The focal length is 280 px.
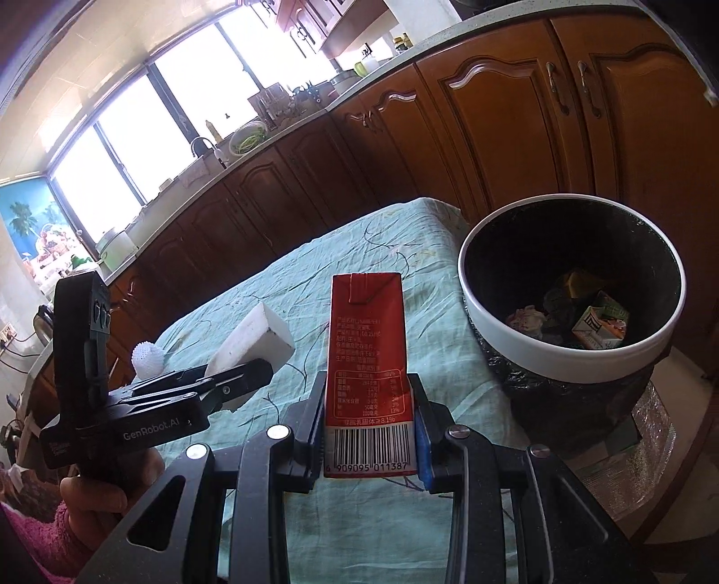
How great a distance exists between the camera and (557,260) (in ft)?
0.81

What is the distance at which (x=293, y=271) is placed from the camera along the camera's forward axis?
46.1 centimetres

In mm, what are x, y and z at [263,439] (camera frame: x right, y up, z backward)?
(-31, -39, -73)

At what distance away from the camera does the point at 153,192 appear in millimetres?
1604

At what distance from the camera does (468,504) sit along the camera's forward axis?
5.0 centimetres

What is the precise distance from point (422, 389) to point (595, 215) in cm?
26.3

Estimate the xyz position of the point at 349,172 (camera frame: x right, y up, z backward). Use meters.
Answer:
(-0.094, 0.806, -1.506)

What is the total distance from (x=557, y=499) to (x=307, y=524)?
0.17 meters

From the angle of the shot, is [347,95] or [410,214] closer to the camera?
[410,214]

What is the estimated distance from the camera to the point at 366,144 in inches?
48.45

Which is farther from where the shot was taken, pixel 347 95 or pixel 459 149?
pixel 347 95

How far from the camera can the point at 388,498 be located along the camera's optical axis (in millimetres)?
141

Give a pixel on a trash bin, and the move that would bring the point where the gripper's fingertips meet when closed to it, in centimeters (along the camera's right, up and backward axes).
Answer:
[557,354], offset (10.4, 1.1, 0.6)

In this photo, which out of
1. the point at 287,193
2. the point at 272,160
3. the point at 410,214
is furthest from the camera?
the point at 287,193

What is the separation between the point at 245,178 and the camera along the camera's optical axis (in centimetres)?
131.3

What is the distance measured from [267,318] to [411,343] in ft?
0.38

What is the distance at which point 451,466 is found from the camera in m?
0.07

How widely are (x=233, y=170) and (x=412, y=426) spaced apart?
1.61 m
